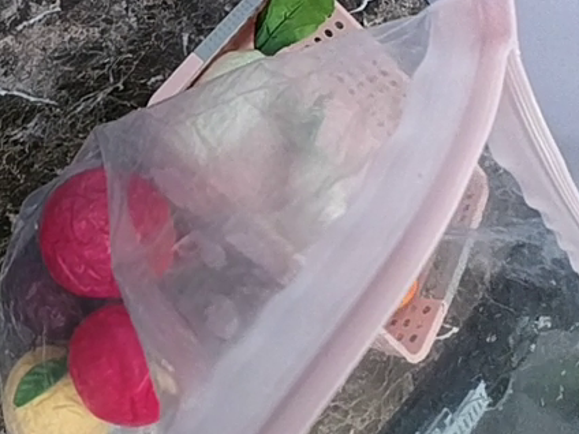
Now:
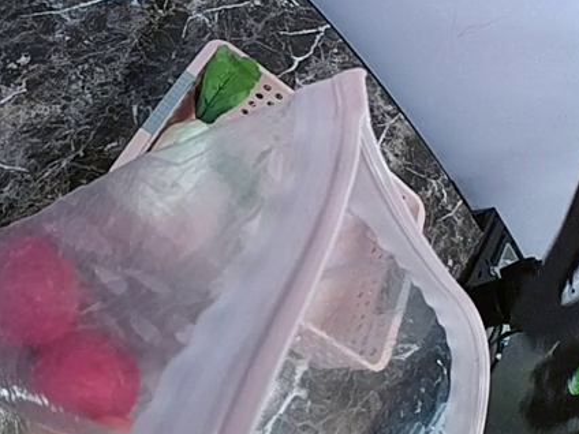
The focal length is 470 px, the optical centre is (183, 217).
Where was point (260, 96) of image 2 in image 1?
[329, 33]
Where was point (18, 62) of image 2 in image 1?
out of view
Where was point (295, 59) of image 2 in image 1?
out of view
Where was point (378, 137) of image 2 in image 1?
hidden
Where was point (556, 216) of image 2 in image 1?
out of view
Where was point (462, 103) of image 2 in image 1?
[533, 71]
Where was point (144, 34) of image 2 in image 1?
out of view
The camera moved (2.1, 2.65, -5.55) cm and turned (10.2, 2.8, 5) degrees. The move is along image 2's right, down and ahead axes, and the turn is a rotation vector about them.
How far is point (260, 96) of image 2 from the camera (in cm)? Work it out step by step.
Same point in image 1: (329, 33)
Lens distortion: too large to triangulate
Estimated depth: about 47.3 cm
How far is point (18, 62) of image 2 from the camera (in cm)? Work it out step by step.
Same point in image 1: out of view, so can't triangulate
Estimated depth: about 44.1 cm
